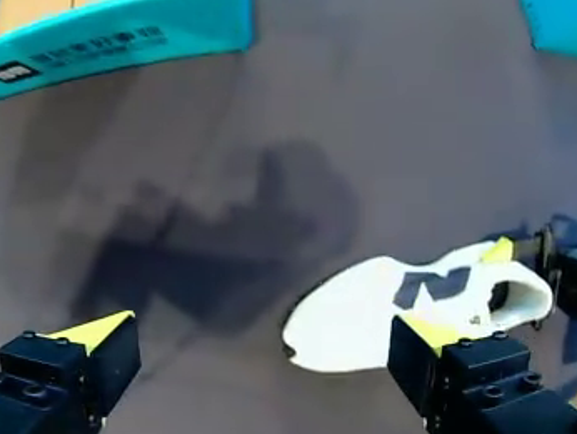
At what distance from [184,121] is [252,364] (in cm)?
28.9

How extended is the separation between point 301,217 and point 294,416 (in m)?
0.260

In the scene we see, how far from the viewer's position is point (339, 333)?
0.321m

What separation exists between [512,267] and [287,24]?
366mm

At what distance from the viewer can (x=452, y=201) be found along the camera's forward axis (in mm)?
389

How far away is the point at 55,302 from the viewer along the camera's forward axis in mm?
366

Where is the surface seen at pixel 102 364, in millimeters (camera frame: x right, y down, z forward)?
(-50, 42, 82)

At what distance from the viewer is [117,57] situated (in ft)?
1.002

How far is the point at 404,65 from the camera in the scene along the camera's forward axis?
1.198ft

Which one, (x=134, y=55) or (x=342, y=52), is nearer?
(x=134, y=55)

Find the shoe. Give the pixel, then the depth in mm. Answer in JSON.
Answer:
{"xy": [419, 299], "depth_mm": 324}

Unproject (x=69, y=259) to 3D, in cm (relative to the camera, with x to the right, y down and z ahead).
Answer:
(-25.9, 5.6, 36.1)

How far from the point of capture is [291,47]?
35.1 centimetres

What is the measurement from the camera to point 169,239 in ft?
1.207

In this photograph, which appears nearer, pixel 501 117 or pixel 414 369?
pixel 414 369

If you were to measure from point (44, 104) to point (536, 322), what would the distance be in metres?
0.661

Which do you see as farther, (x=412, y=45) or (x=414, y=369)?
(x=412, y=45)

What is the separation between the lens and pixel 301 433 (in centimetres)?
41.1
